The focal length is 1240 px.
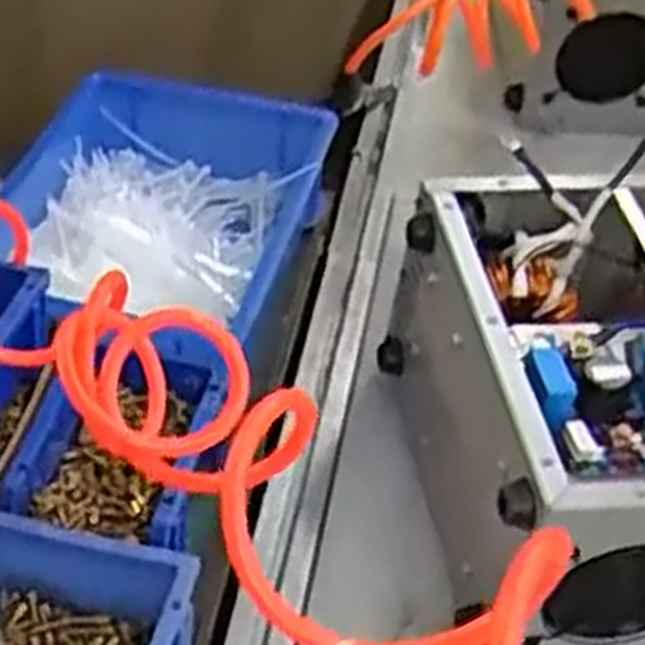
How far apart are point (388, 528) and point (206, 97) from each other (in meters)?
0.390

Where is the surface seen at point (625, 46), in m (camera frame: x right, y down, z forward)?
(0.254, -0.233, 1.111)

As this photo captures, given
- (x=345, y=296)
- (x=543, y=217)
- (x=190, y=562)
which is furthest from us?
(x=345, y=296)

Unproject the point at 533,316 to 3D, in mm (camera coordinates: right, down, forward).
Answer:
(128, -3, 785)

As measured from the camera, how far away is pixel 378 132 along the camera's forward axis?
3.765 feet

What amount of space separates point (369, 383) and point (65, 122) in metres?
0.315

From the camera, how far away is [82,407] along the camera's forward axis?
542 millimetres

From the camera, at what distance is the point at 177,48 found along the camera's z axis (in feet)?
5.885

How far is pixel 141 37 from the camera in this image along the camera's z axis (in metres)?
1.779

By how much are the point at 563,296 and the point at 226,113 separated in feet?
1.119

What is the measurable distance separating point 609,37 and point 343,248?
1.012 ft

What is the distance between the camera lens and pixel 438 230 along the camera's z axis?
780mm

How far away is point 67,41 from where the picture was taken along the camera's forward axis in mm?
1774

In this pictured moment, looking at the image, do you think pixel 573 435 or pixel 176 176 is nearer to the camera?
pixel 573 435

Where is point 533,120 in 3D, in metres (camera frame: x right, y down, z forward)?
(0.187, -0.180, 1.162)

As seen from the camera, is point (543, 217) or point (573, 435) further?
point (543, 217)

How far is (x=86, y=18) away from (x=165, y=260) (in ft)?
3.075

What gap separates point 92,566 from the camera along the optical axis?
0.647 m

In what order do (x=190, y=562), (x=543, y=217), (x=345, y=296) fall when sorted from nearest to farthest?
(x=190, y=562)
(x=543, y=217)
(x=345, y=296)

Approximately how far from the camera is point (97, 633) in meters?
0.654

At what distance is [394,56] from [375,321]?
1.308ft

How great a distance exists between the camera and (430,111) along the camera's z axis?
1175 mm
